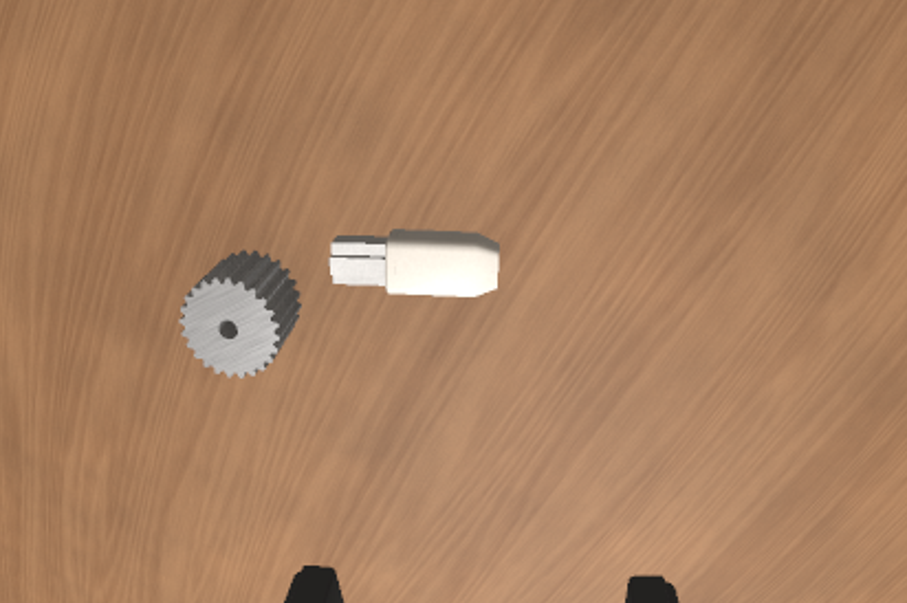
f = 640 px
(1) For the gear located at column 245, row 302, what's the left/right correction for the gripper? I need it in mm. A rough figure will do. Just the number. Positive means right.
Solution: -63
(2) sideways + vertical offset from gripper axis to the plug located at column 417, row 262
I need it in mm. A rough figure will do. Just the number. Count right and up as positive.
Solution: [-19, +47]
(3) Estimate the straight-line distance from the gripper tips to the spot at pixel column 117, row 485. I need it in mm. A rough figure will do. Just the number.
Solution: 171
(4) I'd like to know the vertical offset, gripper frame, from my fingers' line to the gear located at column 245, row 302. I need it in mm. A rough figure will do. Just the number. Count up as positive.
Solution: +42
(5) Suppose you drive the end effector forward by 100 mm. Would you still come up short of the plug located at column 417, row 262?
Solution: Nope
